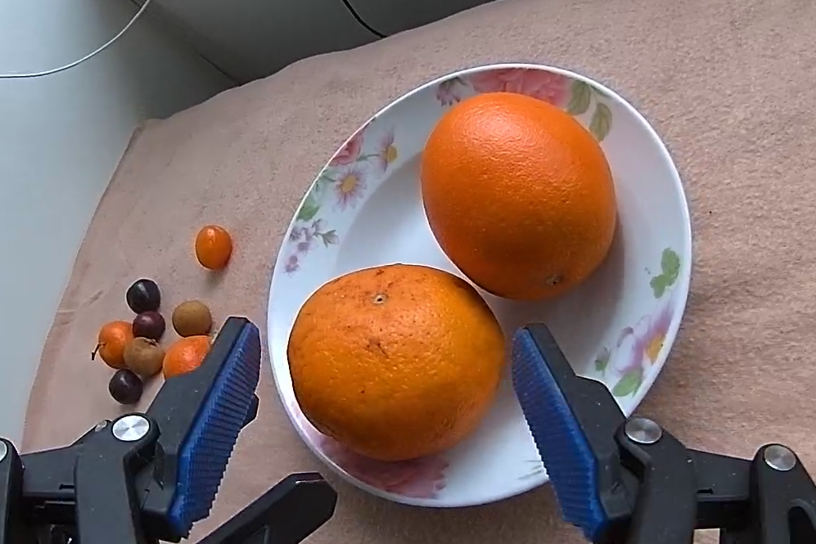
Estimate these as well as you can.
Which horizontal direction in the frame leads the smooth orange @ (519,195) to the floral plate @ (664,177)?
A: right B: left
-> A
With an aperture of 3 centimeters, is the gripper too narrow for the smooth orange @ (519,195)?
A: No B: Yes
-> B
